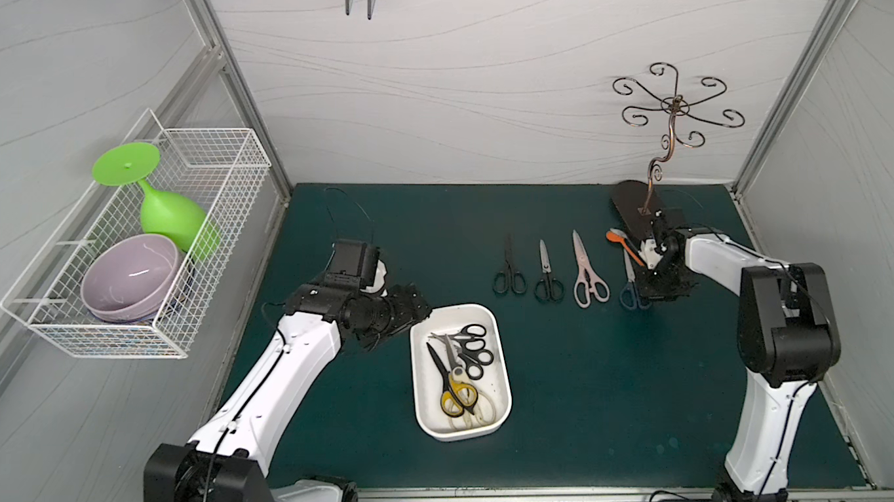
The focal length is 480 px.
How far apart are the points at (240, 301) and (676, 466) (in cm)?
94.3
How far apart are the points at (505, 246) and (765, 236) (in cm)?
65.3
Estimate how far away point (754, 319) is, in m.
0.568
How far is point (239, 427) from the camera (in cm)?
43.8
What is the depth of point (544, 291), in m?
1.040
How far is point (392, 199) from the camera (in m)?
1.227
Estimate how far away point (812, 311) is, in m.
0.563
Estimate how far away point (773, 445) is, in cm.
61.1
